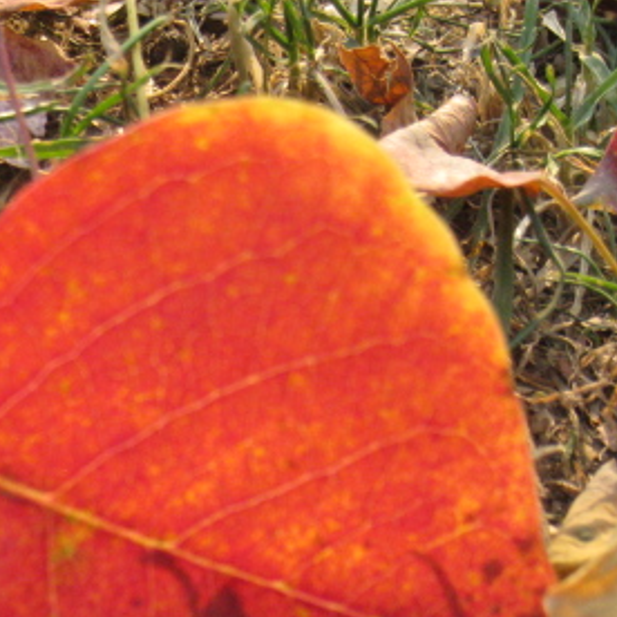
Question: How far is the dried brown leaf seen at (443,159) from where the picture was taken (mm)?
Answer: 153 mm

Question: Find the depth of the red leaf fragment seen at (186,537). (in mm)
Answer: 120 mm

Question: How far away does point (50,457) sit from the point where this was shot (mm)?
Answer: 119 mm

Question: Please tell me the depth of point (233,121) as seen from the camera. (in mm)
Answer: 116 mm

